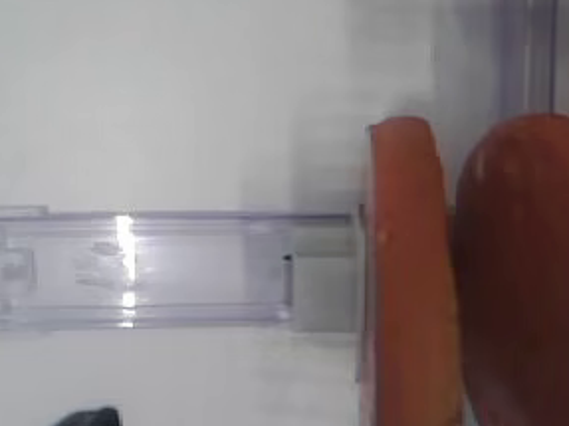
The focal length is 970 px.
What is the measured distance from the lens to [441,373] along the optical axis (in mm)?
193

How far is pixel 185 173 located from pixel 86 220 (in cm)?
3.2

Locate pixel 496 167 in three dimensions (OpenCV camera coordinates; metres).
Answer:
(0.053, -0.012, 0.241)

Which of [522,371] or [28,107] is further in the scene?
[28,107]

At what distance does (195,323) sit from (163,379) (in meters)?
0.020

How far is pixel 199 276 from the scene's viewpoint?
293 millimetres

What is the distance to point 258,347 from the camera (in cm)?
29.6

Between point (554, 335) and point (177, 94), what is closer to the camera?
point (554, 335)

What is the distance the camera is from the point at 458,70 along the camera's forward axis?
0.283m

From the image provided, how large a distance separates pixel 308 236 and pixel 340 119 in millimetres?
36

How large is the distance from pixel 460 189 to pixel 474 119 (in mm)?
28

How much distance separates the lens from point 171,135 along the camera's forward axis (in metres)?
0.288

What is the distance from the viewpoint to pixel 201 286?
293 millimetres

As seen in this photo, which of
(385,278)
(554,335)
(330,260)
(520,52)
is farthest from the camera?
(520,52)

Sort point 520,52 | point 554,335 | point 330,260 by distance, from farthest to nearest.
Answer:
point 520,52 → point 330,260 → point 554,335

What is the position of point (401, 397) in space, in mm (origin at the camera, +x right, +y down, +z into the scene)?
(24, 37, 194)

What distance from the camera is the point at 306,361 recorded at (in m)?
0.297

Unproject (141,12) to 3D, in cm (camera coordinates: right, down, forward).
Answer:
(-4.0, -5.7, 28.3)

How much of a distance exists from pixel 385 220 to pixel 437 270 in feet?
0.048

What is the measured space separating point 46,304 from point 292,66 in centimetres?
10.1

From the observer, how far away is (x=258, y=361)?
29.7 centimetres

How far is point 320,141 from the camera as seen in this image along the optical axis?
0.941 feet

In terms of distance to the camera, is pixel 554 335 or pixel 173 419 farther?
pixel 173 419
